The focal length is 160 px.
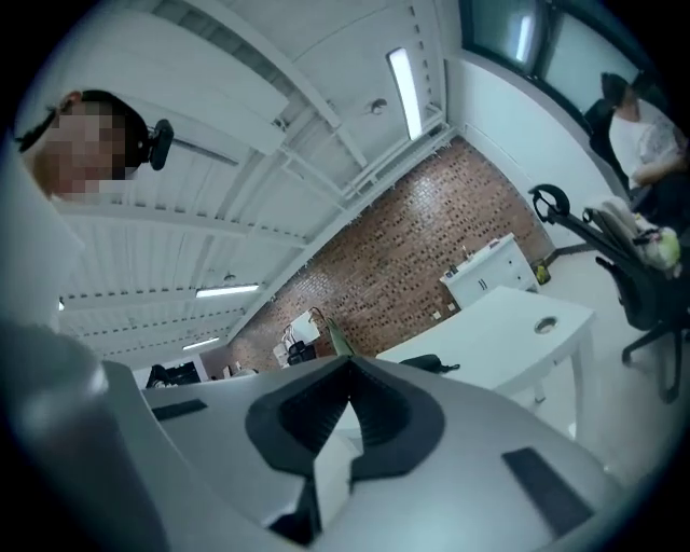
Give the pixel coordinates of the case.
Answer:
(427, 366)

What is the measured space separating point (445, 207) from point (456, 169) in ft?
2.142

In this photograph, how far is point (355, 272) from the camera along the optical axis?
2.698 metres

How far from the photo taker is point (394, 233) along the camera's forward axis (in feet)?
7.876

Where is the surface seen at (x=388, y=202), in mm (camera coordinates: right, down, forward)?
(648, -1166, 2414)

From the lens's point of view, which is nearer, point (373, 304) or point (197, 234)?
point (197, 234)

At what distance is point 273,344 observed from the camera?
3.704m

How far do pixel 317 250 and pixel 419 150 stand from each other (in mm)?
2446

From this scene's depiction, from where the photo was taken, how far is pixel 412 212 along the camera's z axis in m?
2.267

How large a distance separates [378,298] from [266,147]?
235.9 centimetres

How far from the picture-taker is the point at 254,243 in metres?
2.484

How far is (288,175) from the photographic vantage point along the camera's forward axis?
70.35 inches

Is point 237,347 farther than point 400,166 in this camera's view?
Yes

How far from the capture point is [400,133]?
6.411 feet

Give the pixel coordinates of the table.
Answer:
(507, 323)

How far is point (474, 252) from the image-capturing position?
190.2 centimetres

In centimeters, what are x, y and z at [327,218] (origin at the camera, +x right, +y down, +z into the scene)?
(-39.1, -110.3, 301.8)

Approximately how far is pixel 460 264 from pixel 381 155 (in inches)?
73.85

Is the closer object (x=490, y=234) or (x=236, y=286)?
(x=490, y=234)
